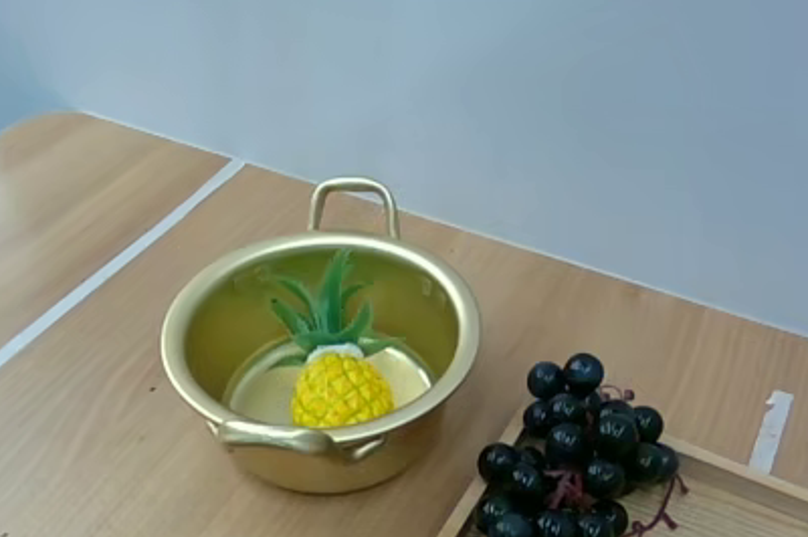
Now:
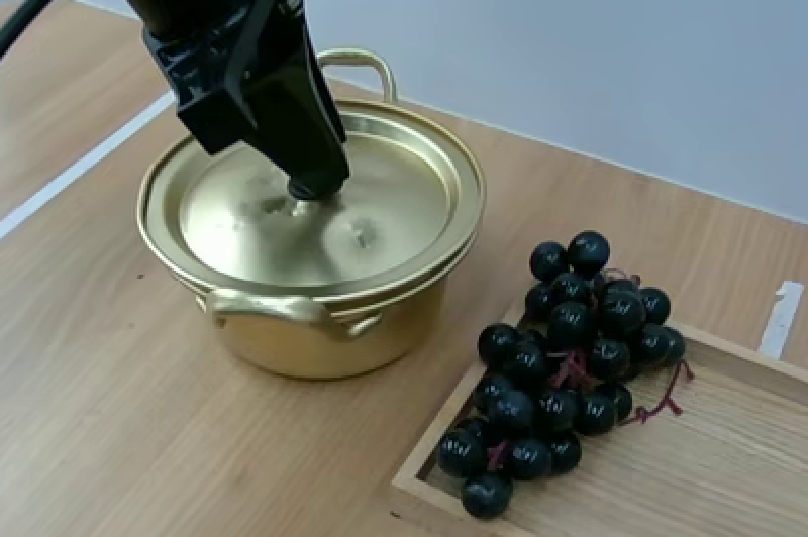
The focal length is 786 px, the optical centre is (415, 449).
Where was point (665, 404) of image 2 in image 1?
[660, 519]
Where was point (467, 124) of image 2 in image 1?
[466, 235]
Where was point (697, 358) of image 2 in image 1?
[691, 472]
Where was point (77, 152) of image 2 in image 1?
[94, 265]
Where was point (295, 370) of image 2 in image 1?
[301, 486]
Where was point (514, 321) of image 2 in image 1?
[512, 439]
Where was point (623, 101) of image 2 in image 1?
[614, 218]
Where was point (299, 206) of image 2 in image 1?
moved
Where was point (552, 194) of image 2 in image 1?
[548, 305]
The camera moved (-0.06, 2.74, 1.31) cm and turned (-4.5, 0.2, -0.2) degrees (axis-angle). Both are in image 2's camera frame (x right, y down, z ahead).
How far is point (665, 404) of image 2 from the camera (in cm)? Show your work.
In image 1: (660, 519)
Lens distortion: small
Without the rotation = (660, 519) rotated by (4.5, -0.2, 0.2) degrees = (656, 458)
Shift in y = 458 - 404 = 54 px
Pixels from centre = 458 - 449 = 9 px
Depth = (focal length * move down - pixels from centre * move ahead) / shift = (786 * 2.74 - 9 * 1.31) / 54 = (2153.64 - 11.79) / 54 = 2141.85 / 54 = 39.7 cm
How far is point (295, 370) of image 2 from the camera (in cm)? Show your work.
In image 1: (301, 486)
Lens distortion: small
Without the rotation = (301, 486) rotated by (4.5, -0.2, 0.2) degrees = (298, 424)
Shift in y = 424 - 370 = 54 px
Pixels from centre = 424 - 449 = -25 px
Depth = (focal length * move down - pixels from centre * move ahead) / shift = (786 * 2.74 - (-25) * 1.31) / 54 = (2153.64 - (-32.75)) / 54 = 2186.39 / 54 = 40.5 cm
